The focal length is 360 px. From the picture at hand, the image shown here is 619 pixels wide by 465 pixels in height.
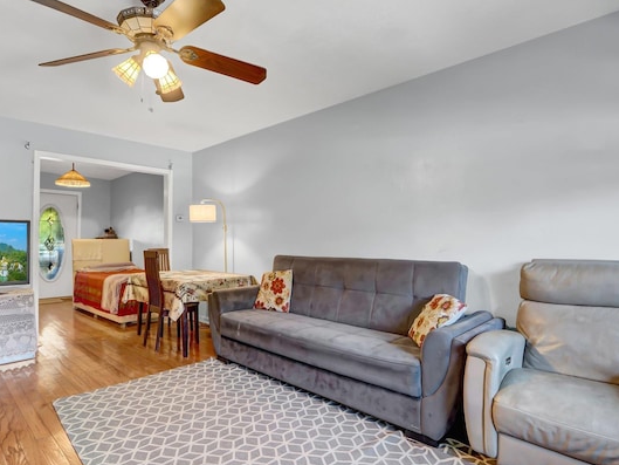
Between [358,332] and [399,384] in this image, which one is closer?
[399,384]

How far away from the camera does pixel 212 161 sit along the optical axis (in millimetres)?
5005

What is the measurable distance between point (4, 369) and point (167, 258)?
6.37 ft

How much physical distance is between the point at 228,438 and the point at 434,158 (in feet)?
8.00

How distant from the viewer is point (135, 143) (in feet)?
15.5

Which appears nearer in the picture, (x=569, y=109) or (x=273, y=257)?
(x=569, y=109)

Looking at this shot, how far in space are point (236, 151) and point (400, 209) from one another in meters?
2.47

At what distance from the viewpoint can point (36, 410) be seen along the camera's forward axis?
236 centimetres

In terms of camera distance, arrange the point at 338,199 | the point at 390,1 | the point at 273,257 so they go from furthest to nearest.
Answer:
the point at 273,257, the point at 338,199, the point at 390,1

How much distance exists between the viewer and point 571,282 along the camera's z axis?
2.12 metres

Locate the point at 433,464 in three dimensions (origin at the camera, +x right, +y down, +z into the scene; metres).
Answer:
(0.63, 1.18, 1.87)

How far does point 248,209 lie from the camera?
4449 millimetres

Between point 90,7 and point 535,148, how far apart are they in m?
2.86

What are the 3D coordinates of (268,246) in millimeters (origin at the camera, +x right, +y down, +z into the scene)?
(-485, 165, 4200)

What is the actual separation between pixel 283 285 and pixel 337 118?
1.70 meters

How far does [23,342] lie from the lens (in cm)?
331

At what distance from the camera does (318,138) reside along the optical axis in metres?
3.70

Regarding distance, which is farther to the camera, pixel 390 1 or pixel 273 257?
pixel 273 257

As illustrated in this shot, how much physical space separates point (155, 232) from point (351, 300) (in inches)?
188

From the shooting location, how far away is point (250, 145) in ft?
14.6

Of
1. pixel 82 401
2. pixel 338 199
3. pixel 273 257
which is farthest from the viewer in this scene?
pixel 273 257

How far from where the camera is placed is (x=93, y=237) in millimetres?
7305

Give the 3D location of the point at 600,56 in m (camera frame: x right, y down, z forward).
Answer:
(1.76, -1.06, 2.24)
